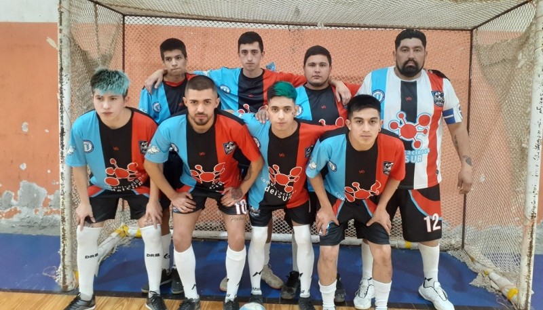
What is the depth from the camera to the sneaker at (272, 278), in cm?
285.7
